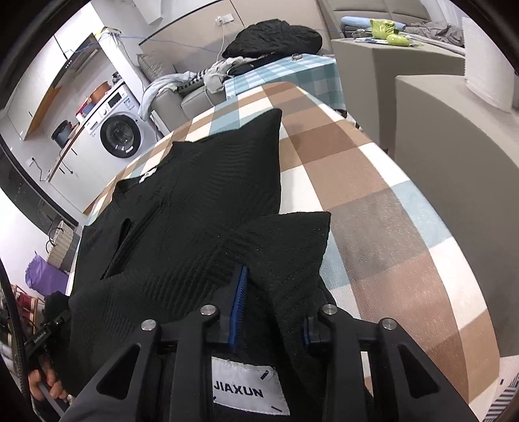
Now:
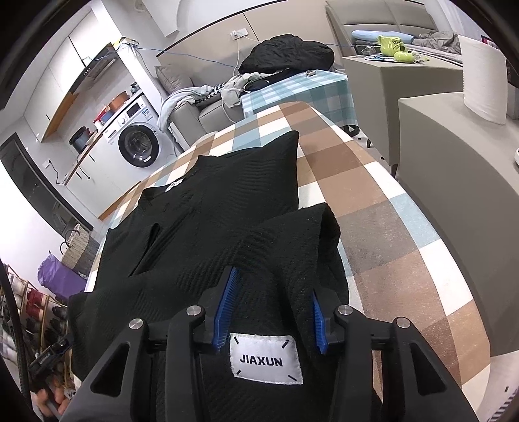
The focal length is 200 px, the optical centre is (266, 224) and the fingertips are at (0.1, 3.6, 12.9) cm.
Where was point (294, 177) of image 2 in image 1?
[275, 160]
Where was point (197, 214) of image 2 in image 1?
[167, 207]
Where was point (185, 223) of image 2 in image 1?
[155, 217]
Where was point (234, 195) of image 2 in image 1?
[205, 185]
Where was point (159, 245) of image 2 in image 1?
[129, 244]
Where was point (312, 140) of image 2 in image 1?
[297, 119]
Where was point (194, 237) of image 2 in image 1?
[162, 237]
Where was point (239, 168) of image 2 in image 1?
[215, 153]
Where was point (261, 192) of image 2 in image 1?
[238, 179]
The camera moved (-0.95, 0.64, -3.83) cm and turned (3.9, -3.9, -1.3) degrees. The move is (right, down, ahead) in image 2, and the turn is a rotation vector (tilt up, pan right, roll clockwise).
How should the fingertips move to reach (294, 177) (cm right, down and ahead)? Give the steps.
Same point in image 1: (275, 160)
Lens distortion: small
With the camera's turn undone = (275, 160) rotated by (-3.9, 3.9, 1.3) degrees = (290, 175)
Disparity in x = 290 - 294 = -4 px, too small to triangulate
Depth: about 25.3 cm
Right of the camera: about 3.5 cm
Down from the camera: about -6.1 cm
From the fingertips = (right, down, depth) - fingertips = (3.5, -6.1, 25.3) - (0.1, 3.6, 12.9) = (3.4, -9.7, 12.4) cm
Would closing now pinch that exact spot? no
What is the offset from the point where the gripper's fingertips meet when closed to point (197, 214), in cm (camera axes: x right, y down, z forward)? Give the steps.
Same point in image 1: (167, 207)
Lens distortion: too large to triangulate
Depth: about 27.0 cm
Right of the camera: about -9.9 cm
Down from the camera: about -1.4 cm
From the fingertips = (right, down, depth) - fingertips = (-9.9, -1.4, 27.0) - (0.1, 3.6, 12.9) = (-10.0, -5.0, 14.1) cm
Would closing now pinch that exact spot? no
